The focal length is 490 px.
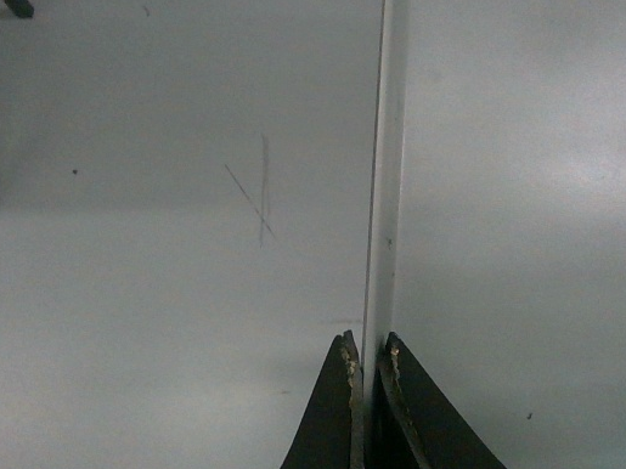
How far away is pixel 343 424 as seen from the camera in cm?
7.2

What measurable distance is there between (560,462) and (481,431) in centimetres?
1.8

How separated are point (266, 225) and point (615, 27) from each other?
37.01 inches

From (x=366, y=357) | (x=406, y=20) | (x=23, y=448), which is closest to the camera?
(x=366, y=357)

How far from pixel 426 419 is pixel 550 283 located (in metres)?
0.05

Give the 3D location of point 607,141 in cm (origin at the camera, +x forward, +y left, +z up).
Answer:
(11.5, -6.9, 2.2)

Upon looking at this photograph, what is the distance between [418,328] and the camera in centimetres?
10.5

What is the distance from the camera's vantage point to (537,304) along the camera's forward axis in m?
0.11

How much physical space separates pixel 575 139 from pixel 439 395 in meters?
0.07

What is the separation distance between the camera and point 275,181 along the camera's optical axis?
1089 mm

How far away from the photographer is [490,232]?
0.361 feet

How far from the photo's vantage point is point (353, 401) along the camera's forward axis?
0.08 meters

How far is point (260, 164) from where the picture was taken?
1.10m

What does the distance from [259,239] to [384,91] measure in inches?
36.36

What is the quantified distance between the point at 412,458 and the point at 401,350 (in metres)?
0.02

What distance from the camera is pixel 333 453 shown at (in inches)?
2.64

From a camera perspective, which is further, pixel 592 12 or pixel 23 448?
pixel 23 448

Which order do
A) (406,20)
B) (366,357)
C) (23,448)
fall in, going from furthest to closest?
1. (23,448)
2. (406,20)
3. (366,357)

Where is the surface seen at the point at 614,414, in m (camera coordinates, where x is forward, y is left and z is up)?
(0.106, -0.066, -0.040)

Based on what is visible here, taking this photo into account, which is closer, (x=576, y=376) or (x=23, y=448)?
(x=576, y=376)

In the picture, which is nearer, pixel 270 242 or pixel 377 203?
pixel 377 203

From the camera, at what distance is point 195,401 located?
89.8cm

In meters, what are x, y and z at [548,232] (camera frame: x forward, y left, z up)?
(0.111, -0.053, 0.000)
